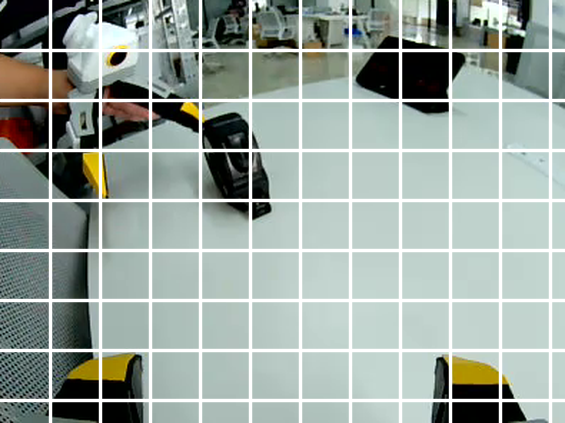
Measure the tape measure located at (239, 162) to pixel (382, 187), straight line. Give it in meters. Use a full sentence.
The direct distance between the tape measure located at (239, 162) and pixel (382, 187) works out to 0.156 m.
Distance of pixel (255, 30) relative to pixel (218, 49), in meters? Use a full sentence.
The estimated distance from pixel (255, 30) to pixel (218, 49) is 0.732 m.
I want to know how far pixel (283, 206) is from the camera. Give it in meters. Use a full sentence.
The distance between the camera and pixel (283, 206) comes out to 0.310 m.
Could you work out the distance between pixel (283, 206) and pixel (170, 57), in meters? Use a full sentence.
Measured in 3D, the distance from pixel (283, 206) to pixel (170, 57) is 1.035 m.
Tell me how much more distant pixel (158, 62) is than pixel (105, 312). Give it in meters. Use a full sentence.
The depth of pixel (158, 62) exceeds that of pixel (105, 312) by 0.841 m.
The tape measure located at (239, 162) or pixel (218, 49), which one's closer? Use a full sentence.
Weighing pixel (218, 49) against the tape measure located at (239, 162) for camera distance, the nearer is the tape measure located at (239, 162).
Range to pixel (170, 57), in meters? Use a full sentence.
From the viewpoint of this photo, pixel (170, 57) is 1.028 m away.
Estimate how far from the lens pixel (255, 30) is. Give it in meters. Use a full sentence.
Pixel (255, 30) lies at roughly 4.315 m from the camera.
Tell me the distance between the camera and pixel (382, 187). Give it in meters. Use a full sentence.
The camera is separated from pixel (382, 187) by 0.318 m.
